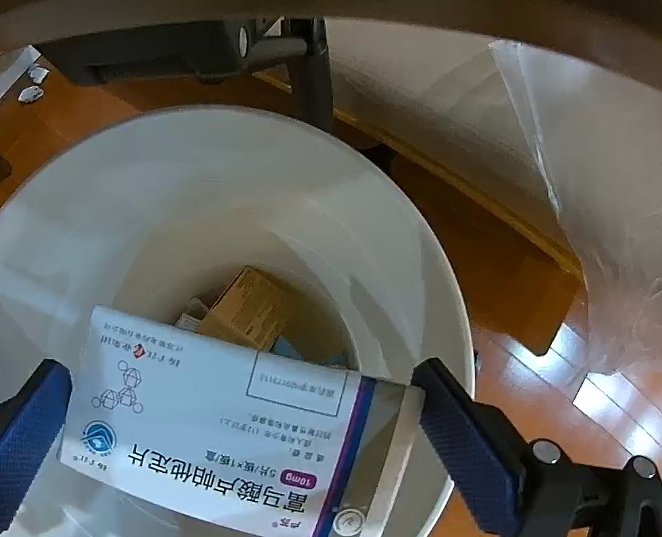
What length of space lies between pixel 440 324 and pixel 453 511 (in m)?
0.817

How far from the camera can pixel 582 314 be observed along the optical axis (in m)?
0.855

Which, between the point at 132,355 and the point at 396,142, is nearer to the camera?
the point at 132,355

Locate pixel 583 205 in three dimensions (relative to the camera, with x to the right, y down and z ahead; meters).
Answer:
(0.313, -0.071, 0.436)

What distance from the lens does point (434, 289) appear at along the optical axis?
0.175 m

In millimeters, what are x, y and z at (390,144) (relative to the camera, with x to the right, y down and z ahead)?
(111, -216, 707)

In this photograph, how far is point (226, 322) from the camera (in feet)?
1.070

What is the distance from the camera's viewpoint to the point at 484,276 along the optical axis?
87.8 cm

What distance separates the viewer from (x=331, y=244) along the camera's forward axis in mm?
254

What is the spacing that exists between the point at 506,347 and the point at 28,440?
0.910 m

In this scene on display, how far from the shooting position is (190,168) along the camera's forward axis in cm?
22.9

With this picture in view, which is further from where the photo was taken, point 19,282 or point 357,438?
point 19,282

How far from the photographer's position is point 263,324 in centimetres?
33.4

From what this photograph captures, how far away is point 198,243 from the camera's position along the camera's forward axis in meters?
0.305

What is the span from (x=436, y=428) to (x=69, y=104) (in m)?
1.380

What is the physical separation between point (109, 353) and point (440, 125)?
595 millimetres

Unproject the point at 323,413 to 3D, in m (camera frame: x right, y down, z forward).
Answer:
(-0.001, 0.036, 0.098)

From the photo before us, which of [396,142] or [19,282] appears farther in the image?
[396,142]

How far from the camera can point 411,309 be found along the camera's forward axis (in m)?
0.197

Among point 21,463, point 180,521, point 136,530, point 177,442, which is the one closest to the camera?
point 21,463

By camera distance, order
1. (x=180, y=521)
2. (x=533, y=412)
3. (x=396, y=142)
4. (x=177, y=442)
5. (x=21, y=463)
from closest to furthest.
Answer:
(x=21, y=463), (x=177, y=442), (x=180, y=521), (x=396, y=142), (x=533, y=412)

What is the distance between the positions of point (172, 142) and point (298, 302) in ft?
0.574

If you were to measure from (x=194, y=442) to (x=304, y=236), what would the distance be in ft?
0.618
